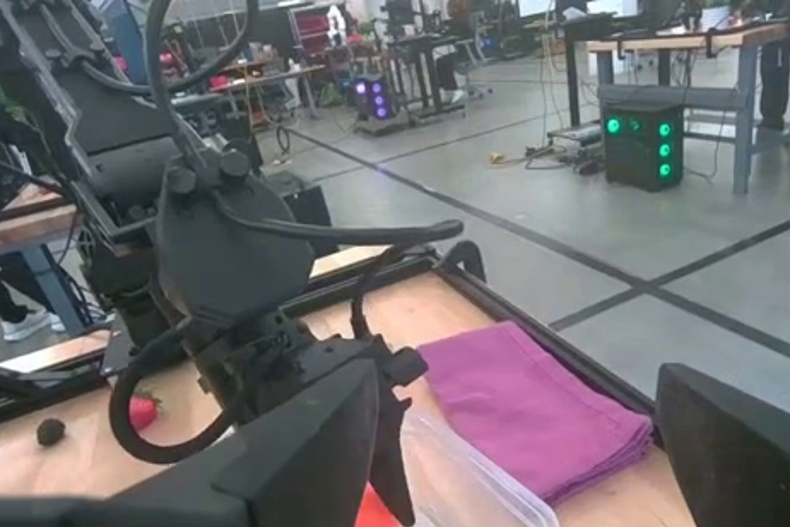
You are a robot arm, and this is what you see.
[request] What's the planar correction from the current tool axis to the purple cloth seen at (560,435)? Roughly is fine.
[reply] Right 0.06 metres / down 0.19 metres.
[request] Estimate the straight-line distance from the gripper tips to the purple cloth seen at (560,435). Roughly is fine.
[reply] 0.34 metres.
